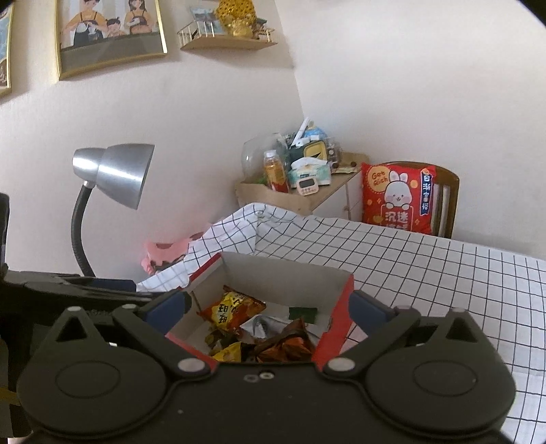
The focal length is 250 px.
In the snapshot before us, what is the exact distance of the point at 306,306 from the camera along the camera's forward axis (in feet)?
1.516

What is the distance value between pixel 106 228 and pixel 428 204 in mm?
1258

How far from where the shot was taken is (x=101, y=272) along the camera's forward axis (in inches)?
26.01

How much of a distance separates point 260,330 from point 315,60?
1279mm

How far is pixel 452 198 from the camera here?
90.6 centimetres

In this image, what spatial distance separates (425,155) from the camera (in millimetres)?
990

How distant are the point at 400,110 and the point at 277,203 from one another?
2.444 ft

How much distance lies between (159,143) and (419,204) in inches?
42.06

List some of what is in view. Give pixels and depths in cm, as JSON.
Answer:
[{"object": "red-edged cardboard box", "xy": [287, 273], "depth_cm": 45.2}, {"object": "yellow-and-red packet", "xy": [230, 309], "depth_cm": 42.8}, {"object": "silver desk lamp", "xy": [113, 174], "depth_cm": 39.4}, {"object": "orange-brown packet", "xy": [283, 345], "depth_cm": 30.5}, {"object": "red rabbit cushion", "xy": [398, 198], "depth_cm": 102.3}]

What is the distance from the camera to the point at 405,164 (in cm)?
103.1

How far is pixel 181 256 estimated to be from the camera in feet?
2.501

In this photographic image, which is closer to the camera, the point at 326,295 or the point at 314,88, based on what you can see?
the point at 326,295

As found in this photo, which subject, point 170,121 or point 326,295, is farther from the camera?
point 170,121

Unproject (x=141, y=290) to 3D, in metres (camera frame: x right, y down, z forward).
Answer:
(-0.323, 0.146, 0.571)

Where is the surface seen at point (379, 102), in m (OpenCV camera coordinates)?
(0.522, -0.614, 1.010)

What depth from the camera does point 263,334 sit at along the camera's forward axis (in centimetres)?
35.8

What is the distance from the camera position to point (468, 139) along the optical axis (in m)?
0.811

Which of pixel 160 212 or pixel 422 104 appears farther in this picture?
pixel 422 104
